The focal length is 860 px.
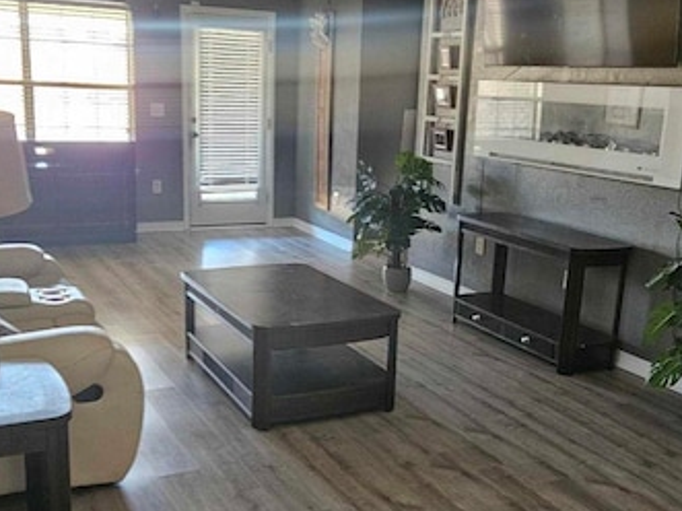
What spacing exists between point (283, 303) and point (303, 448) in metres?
0.73

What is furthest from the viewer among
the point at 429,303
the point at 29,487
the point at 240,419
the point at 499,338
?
the point at 429,303

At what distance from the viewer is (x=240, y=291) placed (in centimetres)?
417

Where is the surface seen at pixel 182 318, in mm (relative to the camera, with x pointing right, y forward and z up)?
(-980, 5326, -392)

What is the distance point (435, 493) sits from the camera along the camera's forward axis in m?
3.17

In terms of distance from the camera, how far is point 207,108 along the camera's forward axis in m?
8.15

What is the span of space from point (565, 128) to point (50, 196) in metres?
4.47

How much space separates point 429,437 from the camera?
367 cm

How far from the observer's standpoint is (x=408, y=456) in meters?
3.48

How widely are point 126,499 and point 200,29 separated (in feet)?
18.9

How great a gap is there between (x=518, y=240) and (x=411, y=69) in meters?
2.54

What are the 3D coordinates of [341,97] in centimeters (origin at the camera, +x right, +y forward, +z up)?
(0, 748, 135)

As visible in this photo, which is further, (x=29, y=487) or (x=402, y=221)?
(x=402, y=221)

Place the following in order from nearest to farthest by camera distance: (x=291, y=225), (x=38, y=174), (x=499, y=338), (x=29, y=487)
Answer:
(x=29, y=487) → (x=499, y=338) → (x=38, y=174) → (x=291, y=225)

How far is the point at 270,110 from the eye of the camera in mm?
8427

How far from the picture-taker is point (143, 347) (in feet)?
15.5

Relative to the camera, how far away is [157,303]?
5.64 metres

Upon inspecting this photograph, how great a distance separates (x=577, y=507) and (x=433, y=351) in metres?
1.82

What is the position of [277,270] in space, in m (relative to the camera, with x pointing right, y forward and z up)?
(-0.34, 4.58, -0.08)

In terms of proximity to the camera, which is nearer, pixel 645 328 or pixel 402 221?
pixel 645 328

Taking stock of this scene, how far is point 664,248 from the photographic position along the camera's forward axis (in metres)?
4.36

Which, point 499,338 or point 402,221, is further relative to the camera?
point 402,221

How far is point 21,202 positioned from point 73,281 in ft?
13.2
